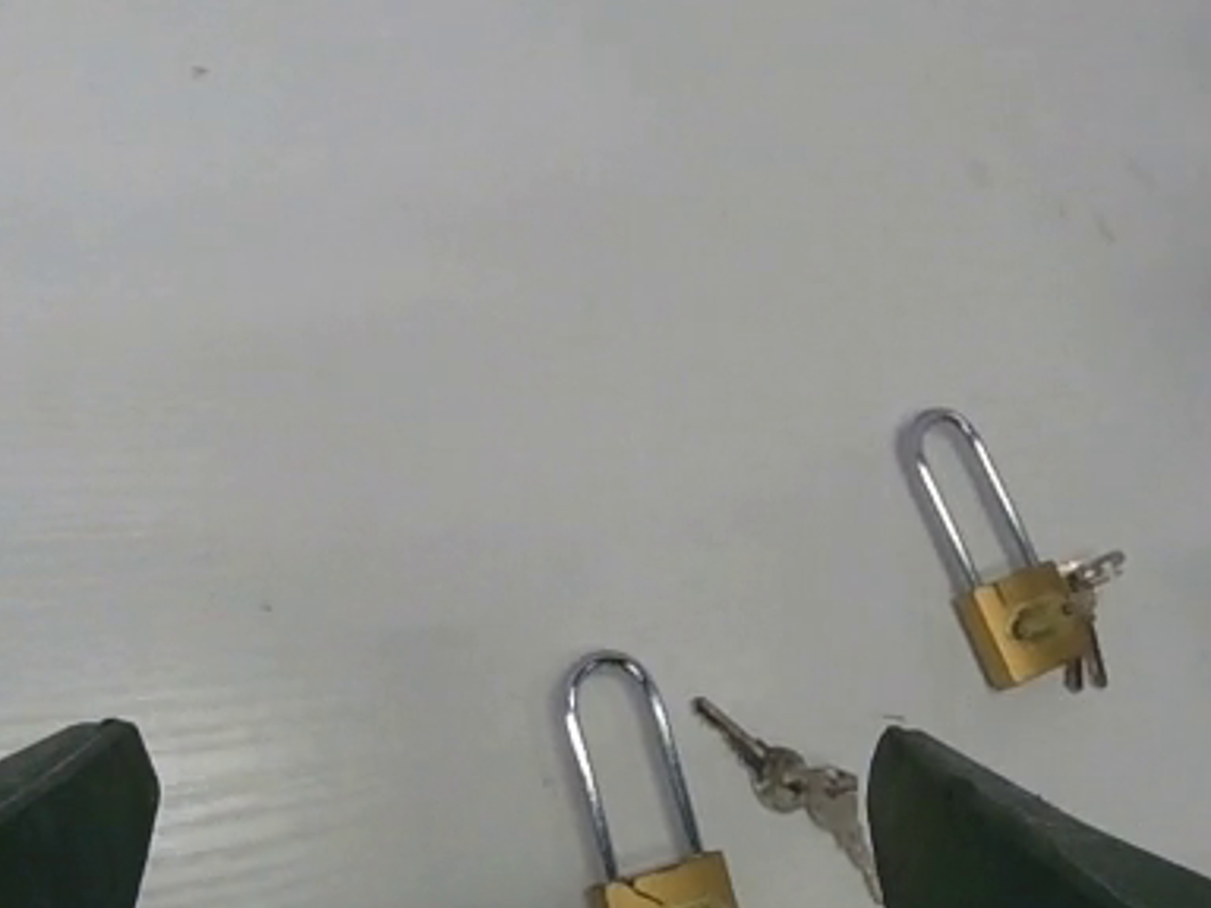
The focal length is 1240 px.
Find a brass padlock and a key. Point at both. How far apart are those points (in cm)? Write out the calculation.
Brass padlock: pixel (1023, 622), depth ~ 30.8 cm
Key: pixel (777, 770), depth ~ 28.4 cm
Gap in the image plane ~ 7.4 cm
Depth gap = 30.8 - 28.4 = 2.4 cm
Distance = sqrt(gap in the image plane**2 + depth gap**2) = sqrt(7.4**2 + 2.4**2) = 7.8 cm
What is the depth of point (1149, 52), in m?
0.403
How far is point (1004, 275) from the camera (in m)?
0.353
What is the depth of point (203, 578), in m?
0.250
